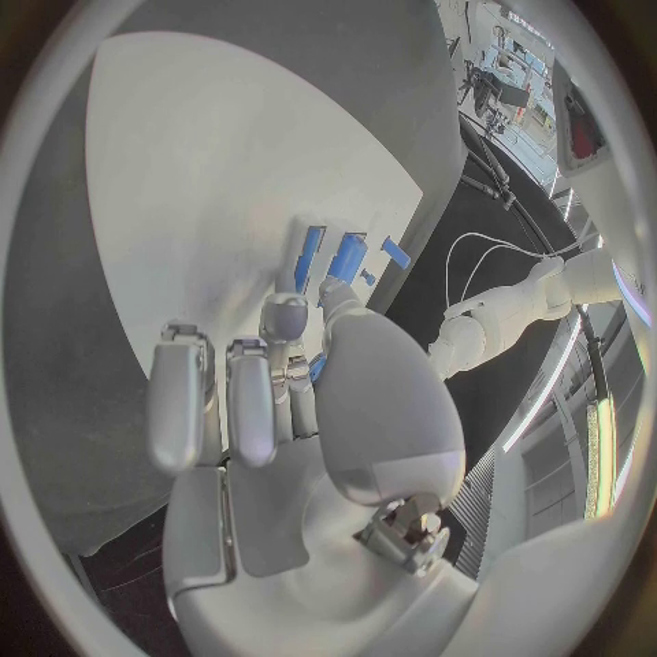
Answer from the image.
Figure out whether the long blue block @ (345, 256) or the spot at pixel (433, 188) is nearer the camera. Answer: The long blue block @ (345, 256)
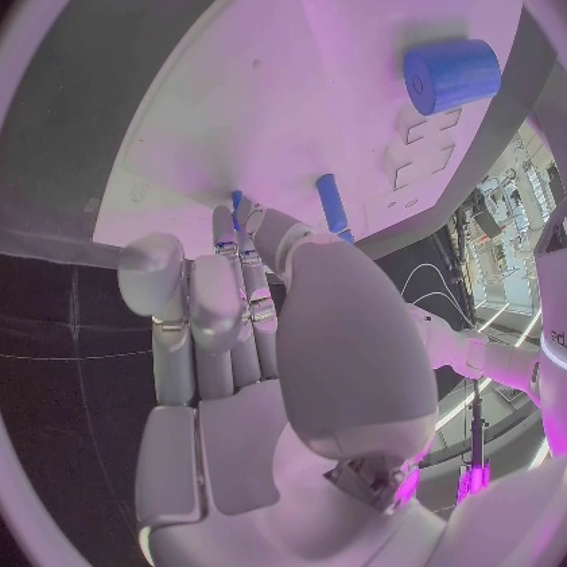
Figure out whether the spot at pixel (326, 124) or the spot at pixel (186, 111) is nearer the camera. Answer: The spot at pixel (186, 111)
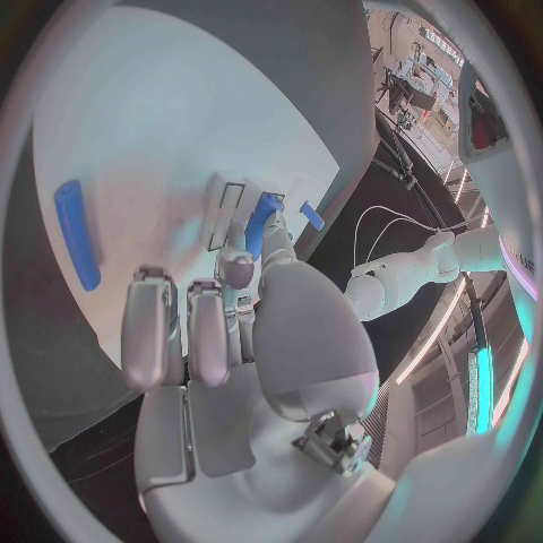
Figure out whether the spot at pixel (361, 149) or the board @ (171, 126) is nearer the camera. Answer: The board @ (171, 126)
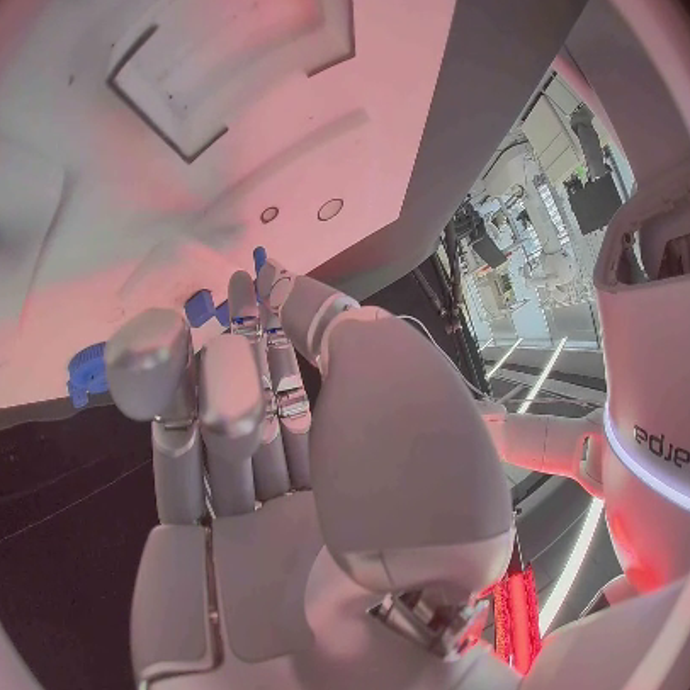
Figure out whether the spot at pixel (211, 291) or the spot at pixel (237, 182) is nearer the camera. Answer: The spot at pixel (237, 182)
